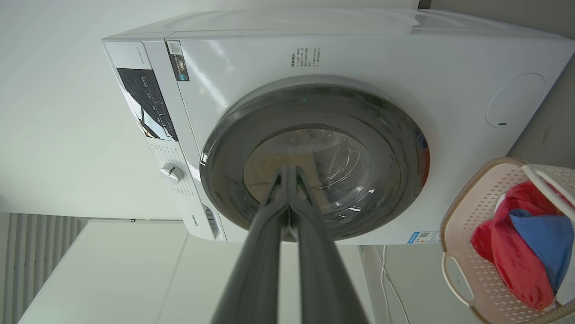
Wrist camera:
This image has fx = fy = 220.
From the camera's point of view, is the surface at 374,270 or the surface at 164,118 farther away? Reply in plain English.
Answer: The surface at 374,270 is further away.
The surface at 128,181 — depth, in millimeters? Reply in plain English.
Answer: Roughly 1264 mm from the viewpoint.
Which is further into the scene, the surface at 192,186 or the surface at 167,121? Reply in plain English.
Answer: The surface at 192,186 is farther.
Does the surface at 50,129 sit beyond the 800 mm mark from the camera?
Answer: yes
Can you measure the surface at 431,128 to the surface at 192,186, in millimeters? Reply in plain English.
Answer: roughly 555 mm
